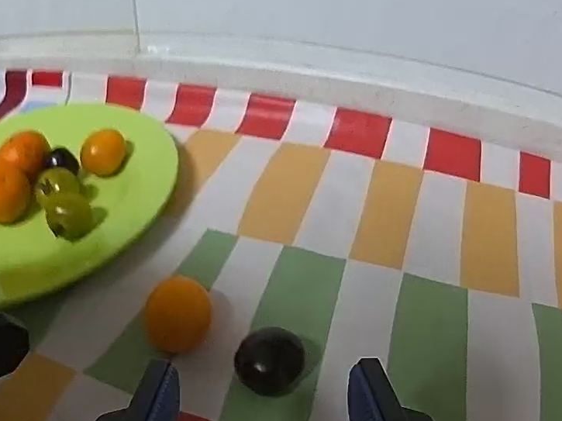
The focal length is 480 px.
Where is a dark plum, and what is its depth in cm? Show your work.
Position in the image: (269, 360)
Edge pixels: (255, 393), (287, 329)
Apparent size = √((287 − 255)² + (393 − 329)²) = 72 px
Actual size ≈ 3.0 cm
Depth = focal length × actual size / apparent size = 480 × 3.0 / 72 = 20.0 cm
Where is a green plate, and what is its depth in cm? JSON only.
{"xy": [132, 219], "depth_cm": 26.5}
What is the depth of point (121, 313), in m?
0.235
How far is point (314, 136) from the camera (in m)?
0.356
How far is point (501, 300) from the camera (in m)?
0.239
